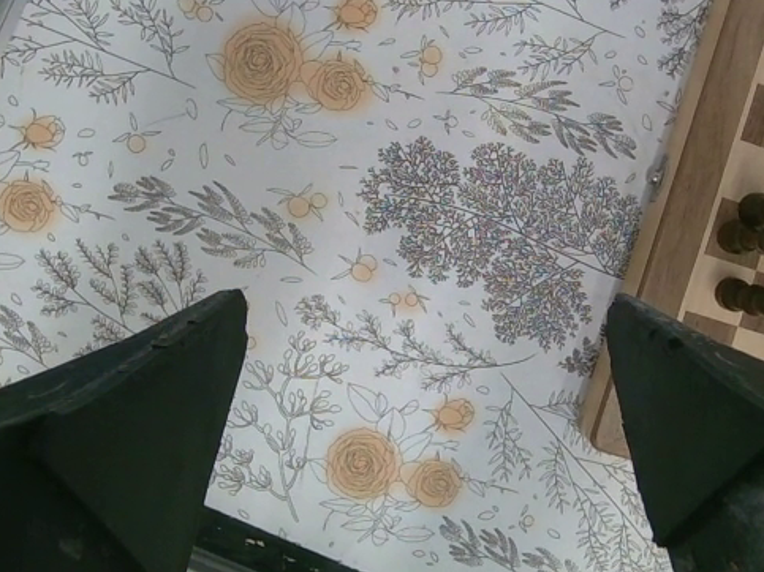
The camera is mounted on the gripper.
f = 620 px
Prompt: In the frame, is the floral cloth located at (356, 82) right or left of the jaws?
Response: left

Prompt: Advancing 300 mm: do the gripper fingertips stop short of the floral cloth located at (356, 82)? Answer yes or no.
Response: no

